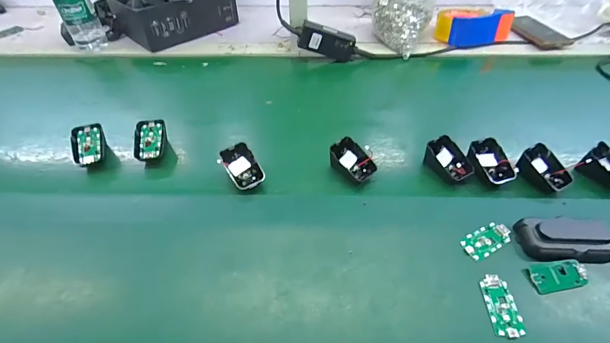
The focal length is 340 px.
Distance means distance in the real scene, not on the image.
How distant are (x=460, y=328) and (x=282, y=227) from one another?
0.752 ft

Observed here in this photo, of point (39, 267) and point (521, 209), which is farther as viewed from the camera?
point (521, 209)

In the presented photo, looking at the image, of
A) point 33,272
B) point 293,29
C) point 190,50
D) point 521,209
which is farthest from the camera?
point 190,50

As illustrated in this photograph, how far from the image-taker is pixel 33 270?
400 millimetres

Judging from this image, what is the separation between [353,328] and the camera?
0.36 meters

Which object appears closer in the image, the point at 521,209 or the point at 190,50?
the point at 521,209

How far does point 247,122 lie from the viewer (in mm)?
802

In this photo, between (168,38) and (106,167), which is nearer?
(106,167)

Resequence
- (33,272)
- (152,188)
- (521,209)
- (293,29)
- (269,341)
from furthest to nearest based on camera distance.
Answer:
(293,29) > (152,188) > (521,209) > (33,272) > (269,341)

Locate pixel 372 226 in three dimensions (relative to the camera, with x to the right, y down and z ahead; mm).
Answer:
(86, 70, 431)

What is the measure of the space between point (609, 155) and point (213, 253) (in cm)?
57.0

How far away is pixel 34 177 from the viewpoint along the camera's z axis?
20.12 inches

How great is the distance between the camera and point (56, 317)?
14.31 inches

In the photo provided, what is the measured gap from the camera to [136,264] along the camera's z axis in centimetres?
40.6

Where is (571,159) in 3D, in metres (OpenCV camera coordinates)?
(0.411, -0.018, 0.522)

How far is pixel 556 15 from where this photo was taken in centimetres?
84.6

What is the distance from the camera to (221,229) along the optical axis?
0.44m

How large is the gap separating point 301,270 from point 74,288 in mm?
259

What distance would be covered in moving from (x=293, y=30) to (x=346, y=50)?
117 millimetres

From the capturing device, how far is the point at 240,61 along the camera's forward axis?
2.463 feet

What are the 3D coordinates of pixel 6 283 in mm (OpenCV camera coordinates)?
(-343, 128, 389)

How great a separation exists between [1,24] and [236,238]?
0.97 metres

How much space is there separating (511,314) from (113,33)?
0.95 metres
